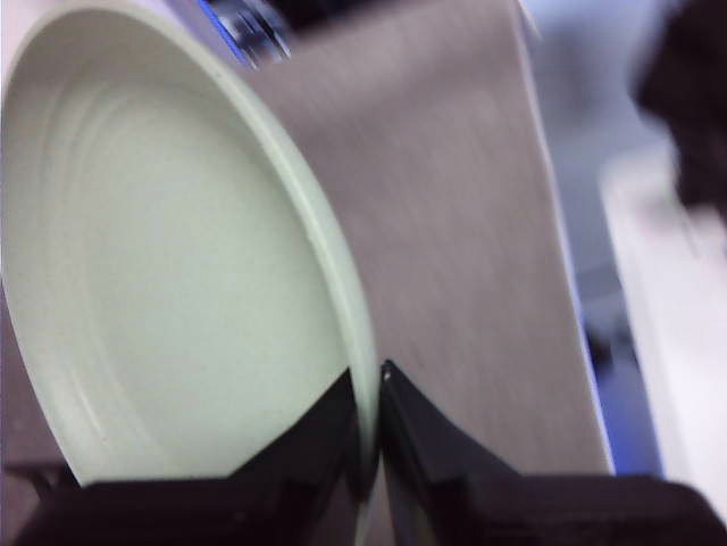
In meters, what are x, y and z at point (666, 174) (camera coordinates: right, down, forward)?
(0.240, -0.081, 0.424)

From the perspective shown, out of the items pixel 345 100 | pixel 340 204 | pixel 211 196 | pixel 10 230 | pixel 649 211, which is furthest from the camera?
pixel 345 100

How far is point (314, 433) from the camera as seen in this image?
0.301ft

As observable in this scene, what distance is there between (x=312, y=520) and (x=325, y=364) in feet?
0.24

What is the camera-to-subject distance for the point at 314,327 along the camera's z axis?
14.2 centimetres

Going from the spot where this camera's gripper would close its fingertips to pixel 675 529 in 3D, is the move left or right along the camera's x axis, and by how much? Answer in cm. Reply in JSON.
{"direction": "right", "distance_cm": 3.1}

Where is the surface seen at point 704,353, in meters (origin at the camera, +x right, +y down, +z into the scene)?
(0.224, 0.054, 0.349)

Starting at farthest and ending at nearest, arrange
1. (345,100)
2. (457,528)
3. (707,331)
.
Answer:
1. (345,100)
2. (707,331)
3. (457,528)

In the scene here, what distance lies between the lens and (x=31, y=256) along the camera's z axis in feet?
0.65

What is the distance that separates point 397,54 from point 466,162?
0.744 ft

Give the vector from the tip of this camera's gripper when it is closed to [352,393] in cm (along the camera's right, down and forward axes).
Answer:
(-0.4, -0.1, -2.3)

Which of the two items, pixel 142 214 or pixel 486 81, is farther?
pixel 486 81

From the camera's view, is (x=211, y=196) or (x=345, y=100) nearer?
(x=211, y=196)

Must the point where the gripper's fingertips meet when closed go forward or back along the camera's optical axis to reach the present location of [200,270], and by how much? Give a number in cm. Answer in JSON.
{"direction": "forward", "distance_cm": 3.0}

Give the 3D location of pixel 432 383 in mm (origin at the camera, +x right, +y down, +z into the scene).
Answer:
(47, 87, 407)

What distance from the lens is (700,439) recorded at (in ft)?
1.06

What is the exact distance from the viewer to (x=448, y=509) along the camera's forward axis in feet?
0.21

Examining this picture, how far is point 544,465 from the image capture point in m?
0.35

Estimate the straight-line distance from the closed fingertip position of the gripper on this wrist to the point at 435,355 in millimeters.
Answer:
294

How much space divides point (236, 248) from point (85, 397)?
0.11 metres

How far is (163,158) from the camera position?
0.16 meters

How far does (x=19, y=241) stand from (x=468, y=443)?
0.614 feet

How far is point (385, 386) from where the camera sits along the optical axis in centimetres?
11.3

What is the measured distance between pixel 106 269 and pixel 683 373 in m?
0.35

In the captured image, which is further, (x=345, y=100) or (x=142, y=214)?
(x=345, y=100)

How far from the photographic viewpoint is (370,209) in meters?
0.54

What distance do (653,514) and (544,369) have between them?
0.34 m
